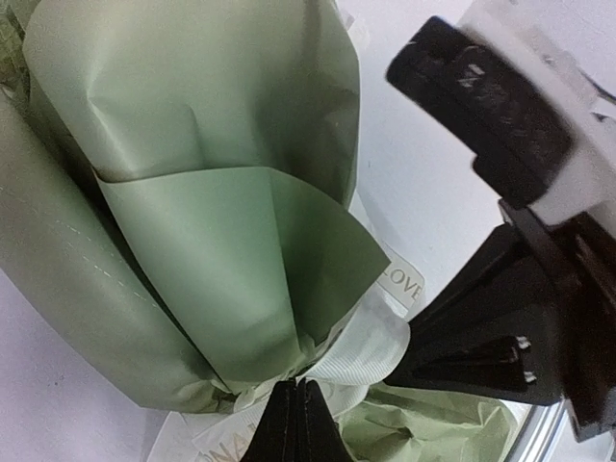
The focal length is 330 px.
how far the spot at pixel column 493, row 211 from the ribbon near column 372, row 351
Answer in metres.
0.229 m
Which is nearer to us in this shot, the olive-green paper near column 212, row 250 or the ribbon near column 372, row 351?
The olive-green paper
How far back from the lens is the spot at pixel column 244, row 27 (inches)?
3.5 in
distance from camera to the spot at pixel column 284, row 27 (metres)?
0.103 m
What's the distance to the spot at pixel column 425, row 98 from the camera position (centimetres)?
6.8 cm
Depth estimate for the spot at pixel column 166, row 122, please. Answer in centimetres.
7.9 cm
